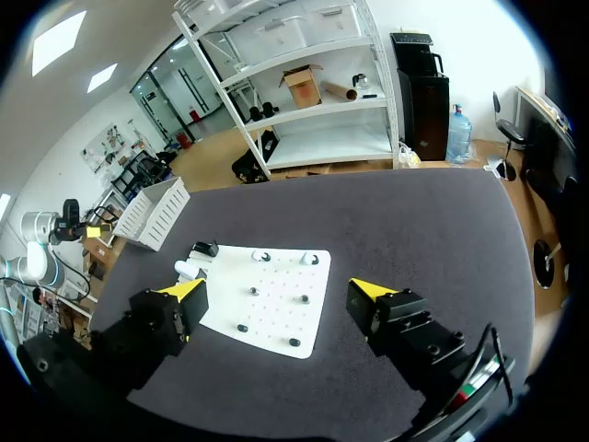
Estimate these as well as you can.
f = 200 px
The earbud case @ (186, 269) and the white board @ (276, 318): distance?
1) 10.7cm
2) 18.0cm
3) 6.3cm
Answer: 2) 18.0cm
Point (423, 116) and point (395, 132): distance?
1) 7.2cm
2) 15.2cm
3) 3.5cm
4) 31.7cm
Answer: 4) 31.7cm
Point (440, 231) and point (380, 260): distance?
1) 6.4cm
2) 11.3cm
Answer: 2) 11.3cm
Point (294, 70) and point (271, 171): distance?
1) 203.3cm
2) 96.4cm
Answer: 2) 96.4cm
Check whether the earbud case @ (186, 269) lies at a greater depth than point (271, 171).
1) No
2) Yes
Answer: 1) No
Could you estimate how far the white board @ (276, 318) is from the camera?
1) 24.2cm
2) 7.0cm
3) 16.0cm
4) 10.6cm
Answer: 1) 24.2cm
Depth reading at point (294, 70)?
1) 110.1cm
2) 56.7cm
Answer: 1) 110.1cm
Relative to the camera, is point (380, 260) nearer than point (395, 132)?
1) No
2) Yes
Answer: 2) Yes
